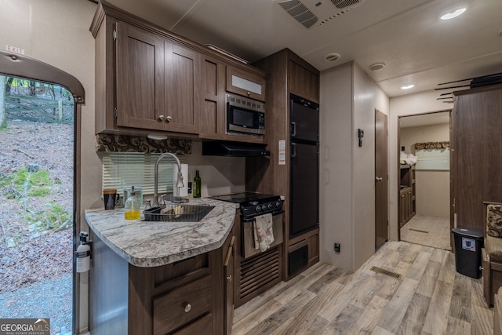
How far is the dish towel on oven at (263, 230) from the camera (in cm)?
214.5
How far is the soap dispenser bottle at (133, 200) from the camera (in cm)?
147.0
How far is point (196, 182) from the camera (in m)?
2.40
